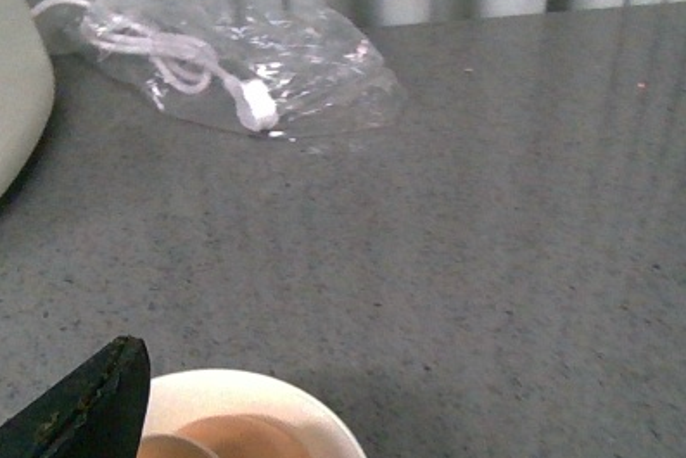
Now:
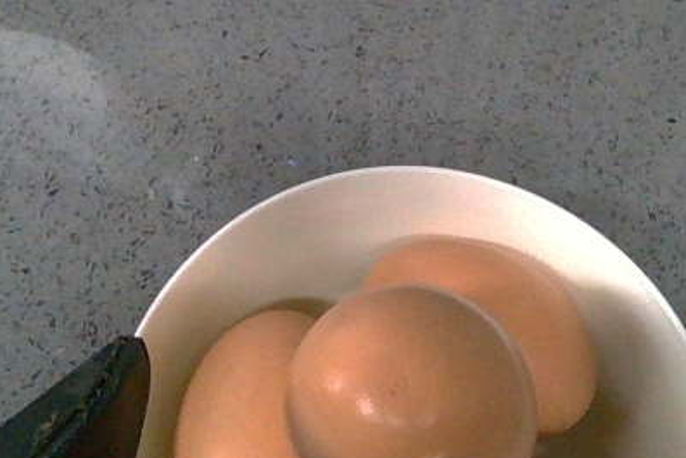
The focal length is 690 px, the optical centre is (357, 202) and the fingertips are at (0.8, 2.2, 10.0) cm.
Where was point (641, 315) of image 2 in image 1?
[339, 444]
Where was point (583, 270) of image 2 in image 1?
[301, 419]
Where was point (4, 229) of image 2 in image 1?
out of view
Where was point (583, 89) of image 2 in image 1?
[314, 296]
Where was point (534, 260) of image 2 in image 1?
[269, 418]
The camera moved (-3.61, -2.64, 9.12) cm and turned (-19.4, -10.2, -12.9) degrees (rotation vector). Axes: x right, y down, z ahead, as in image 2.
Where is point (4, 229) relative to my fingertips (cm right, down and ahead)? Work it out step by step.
In image 1: out of view, so can't triangulate
Depth by eye ≈ 21.3 cm
Right of the camera = (x - centre x) · depth / focal length = (4 - 357) · 21.3 / 690 = -10.9 cm
Down from the camera = (y - centre y) · depth / focal length = (229 - 202) · 21.3 / 690 = 0.8 cm
Offset = (right, down, depth) - fingertips = (-10.9, 0.8, 21.3) - (0.8, 2.2, 10.0) = (-11.7, -1.4, 11.3) cm
Between the fingers? no
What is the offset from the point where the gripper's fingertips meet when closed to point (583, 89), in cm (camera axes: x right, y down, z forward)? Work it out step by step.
In image 1: (314, 296)
Lens distortion: small
With the camera's turn undone = (314, 296) rotated by (19.4, 10.2, 12.9) degrees = (444, 63)
Shift in x = 444 - 583 = -139 px
Pixels from centre = 444 - 357 = 87 px
Depth = (focal length · move right - pixels from centre · move ahead) / shift = (690 · (-3.61) - 87 · 9.12) / (-139) = (-2490.9 - 793.44) / (-139) = -3284.34 / (-139) = 23.6 cm
Right of the camera = (x - centre x) · depth / focal length = (583 - 357) · 23.6 / 690 = 7.7 cm
Down from the camera = (y - centre y) · depth / focal length = (89 - 202) · 23.6 / 690 = -3.9 cm
Offset = (right, down, depth) - fingertips = (7.7, -3.9, 23.6) - (0.8, 2.2, 10.0) = (6.9, -6.1, 13.6) cm
Between the fingers? no
